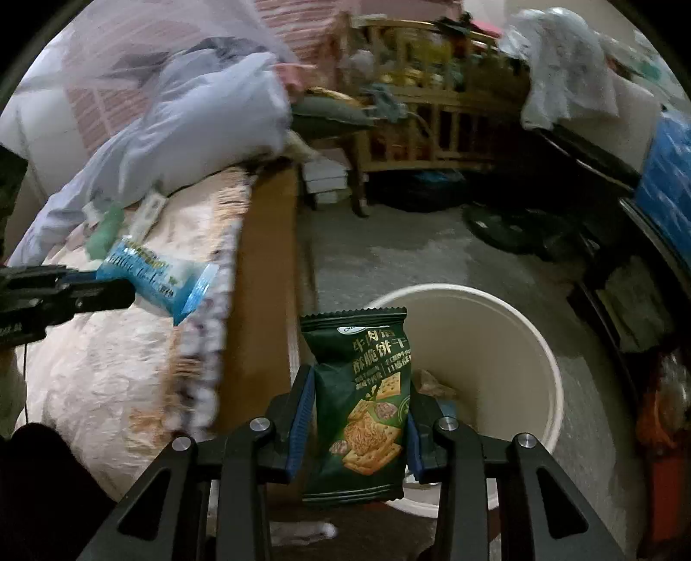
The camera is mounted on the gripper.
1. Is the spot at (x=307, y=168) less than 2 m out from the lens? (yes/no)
Yes
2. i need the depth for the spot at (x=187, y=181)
Estimated at 35.8 cm.
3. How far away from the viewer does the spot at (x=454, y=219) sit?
103.2 cm or so.
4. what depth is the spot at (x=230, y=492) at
Roughly 4.6 cm.
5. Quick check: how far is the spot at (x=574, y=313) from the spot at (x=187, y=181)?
I'd say 113.9 cm.
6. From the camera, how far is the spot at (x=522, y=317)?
Somewhere near 27.5 cm.
